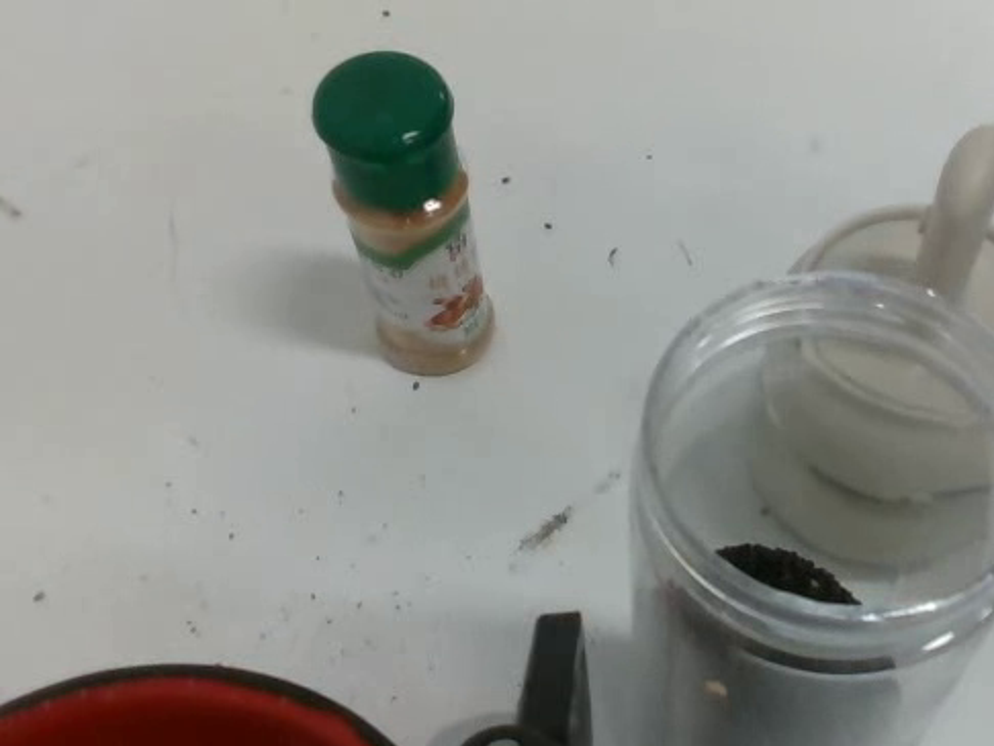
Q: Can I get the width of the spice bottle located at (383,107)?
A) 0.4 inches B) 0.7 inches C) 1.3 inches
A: C
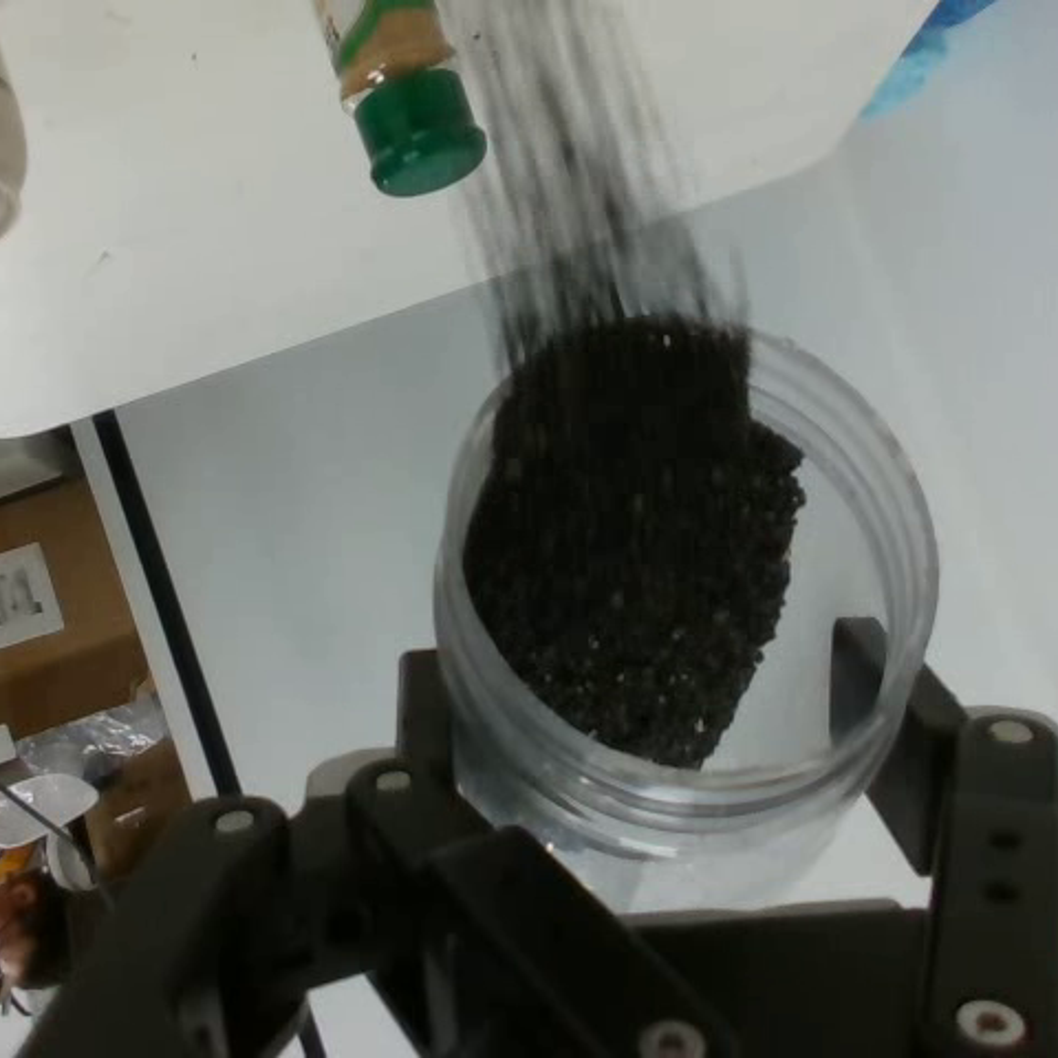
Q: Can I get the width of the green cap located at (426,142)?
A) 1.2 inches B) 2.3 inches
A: A
